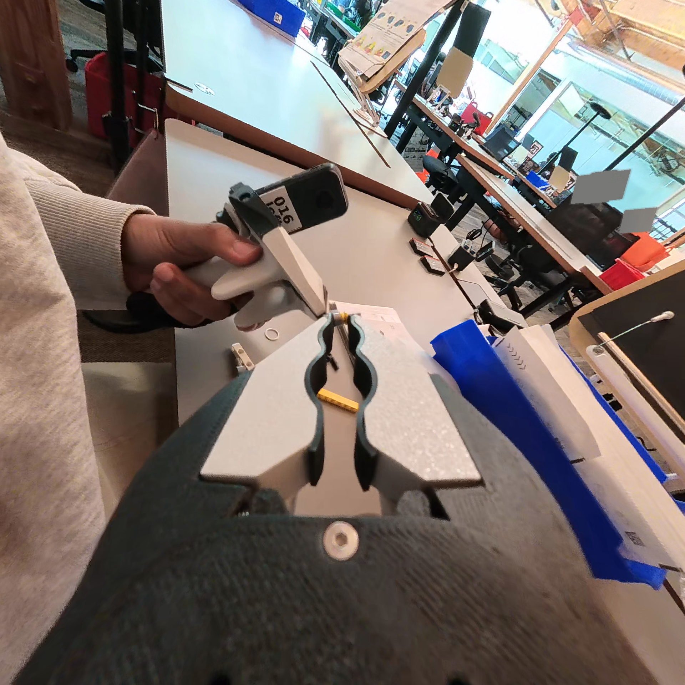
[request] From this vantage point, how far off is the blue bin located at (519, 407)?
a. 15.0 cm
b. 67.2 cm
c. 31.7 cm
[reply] c
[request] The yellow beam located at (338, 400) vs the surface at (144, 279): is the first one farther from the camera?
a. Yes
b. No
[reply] a
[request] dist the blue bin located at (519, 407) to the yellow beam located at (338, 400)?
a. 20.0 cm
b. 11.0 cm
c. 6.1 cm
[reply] a
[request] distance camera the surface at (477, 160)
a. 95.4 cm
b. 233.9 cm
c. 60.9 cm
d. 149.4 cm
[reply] b
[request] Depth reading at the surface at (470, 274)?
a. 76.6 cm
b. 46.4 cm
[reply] a
